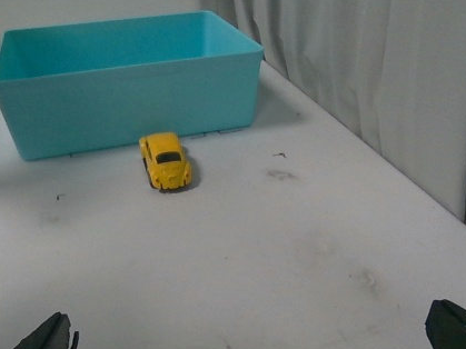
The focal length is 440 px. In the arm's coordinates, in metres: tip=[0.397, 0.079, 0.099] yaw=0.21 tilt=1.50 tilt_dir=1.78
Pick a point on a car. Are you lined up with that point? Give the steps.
Car: pixel (168, 169)
Going straight down, the gripper lands: below the picture
Offset right in the picture ~ -0.038 m
Offset up in the picture ~ 0.352 m
Picture right, in the arm's axes = (cos(yaw), sin(yaw)) = (cos(0.21), sin(0.21)) = (0.978, 0.208)
Picture up, in the arm's axes = (-sin(yaw), cos(yaw)) = (-0.208, 0.978)
Move = offset right * picture right + offset up * picture up = -0.038 * (0.978, 0.208) + 0.352 * (-0.208, 0.978) = (-0.110, 0.336) m
New position = tip + move = (0.397, 0.079) + (-0.110, 0.336) = (0.287, 0.415) m
Distance to move = sqrt((-0.110)**2 + 0.336**2) = 0.354 m
Lined up (within 0.02 m)? 0.354 >= 0.02, so no
